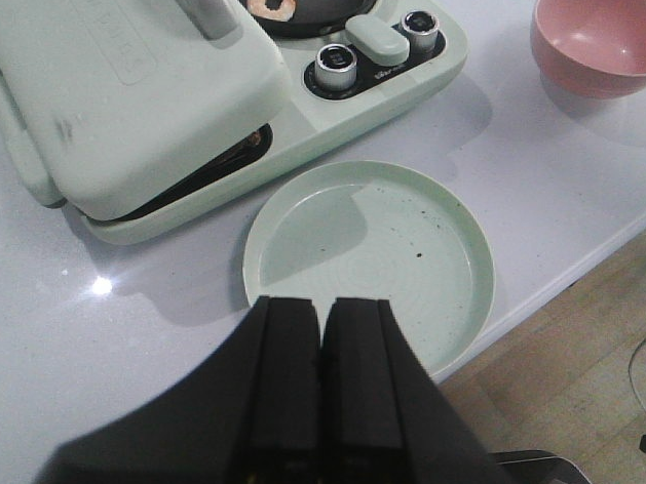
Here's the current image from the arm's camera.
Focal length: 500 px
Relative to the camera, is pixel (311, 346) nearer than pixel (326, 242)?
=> yep
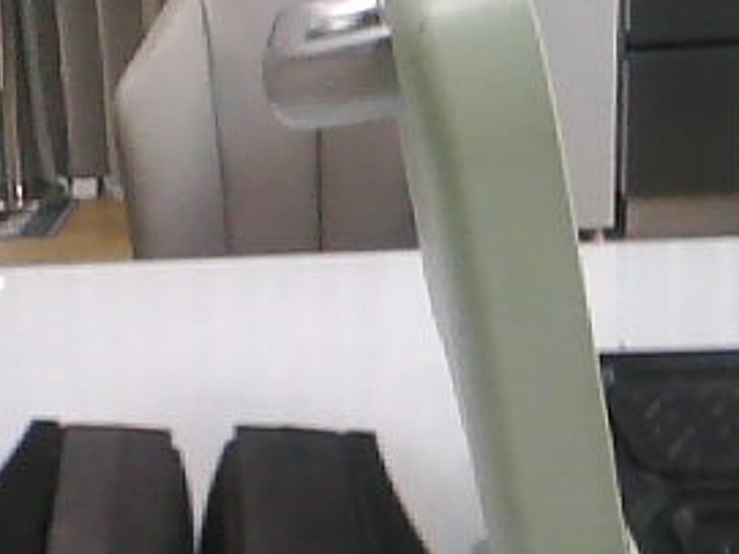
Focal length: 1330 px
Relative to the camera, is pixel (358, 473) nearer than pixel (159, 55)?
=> yep
